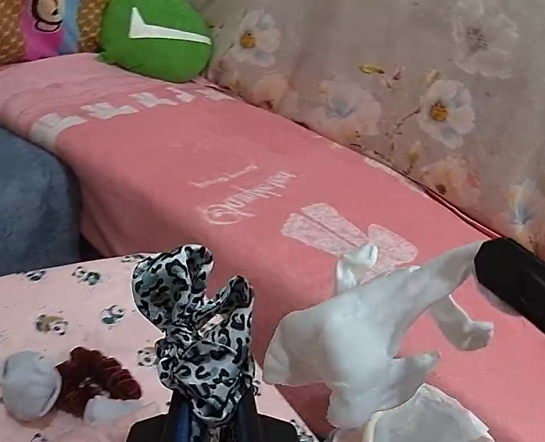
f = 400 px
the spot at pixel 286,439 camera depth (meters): 0.086
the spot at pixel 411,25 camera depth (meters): 0.891
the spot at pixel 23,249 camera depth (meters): 0.606
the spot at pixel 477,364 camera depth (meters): 0.517
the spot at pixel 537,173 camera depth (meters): 0.888
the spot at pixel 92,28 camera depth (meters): 0.974
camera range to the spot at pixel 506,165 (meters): 0.918
